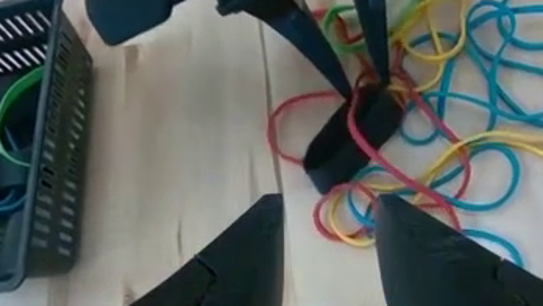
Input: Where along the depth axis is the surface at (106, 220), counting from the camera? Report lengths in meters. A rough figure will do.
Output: 0.27m
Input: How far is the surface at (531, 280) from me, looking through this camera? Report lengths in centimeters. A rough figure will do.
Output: 7cm
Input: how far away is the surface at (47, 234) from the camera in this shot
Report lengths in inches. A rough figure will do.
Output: 9in
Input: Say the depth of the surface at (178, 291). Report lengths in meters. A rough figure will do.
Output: 0.07m
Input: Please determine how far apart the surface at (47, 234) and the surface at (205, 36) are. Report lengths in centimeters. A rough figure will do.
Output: 14cm
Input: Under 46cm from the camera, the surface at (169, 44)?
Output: yes
